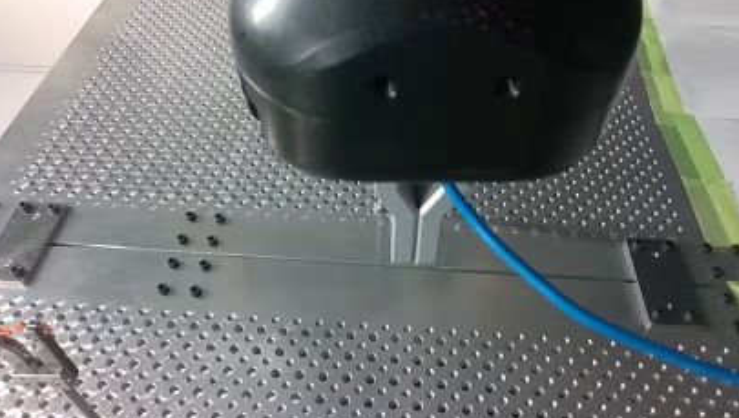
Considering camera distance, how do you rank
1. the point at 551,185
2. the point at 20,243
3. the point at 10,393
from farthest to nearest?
1. the point at 551,185
2. the point at 20,243
3. the point at 10,393

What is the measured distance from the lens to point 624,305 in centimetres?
51.4

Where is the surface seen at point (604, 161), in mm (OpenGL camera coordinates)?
(272, 55, -644)

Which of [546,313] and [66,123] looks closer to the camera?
[546,313]

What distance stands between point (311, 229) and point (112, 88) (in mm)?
356

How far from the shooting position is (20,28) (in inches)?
67.95

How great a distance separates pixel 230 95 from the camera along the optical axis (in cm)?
71.6

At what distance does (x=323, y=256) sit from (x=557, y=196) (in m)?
0.264

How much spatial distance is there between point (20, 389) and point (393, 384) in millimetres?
306

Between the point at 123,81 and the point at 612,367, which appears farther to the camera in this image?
the point at 123,81

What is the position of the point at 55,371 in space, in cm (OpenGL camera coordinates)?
(-18.9, -9.8, -33.4)

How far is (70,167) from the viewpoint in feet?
2.052

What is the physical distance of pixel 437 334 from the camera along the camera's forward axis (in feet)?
1.609

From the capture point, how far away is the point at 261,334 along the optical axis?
48.8 cm

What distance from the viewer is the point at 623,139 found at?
2.200 ft

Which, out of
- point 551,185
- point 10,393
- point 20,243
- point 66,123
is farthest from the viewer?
point 66,123

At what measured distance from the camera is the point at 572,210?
1.944 ft

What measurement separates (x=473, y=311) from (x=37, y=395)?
375 mm

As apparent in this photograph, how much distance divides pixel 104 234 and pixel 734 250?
0.633 m

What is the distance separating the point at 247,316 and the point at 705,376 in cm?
40.0

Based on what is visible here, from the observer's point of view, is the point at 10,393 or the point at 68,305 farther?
the point at 68,305

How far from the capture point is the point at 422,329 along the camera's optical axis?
494 millimetres

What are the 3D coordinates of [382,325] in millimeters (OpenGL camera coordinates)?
(12, -105, -497)
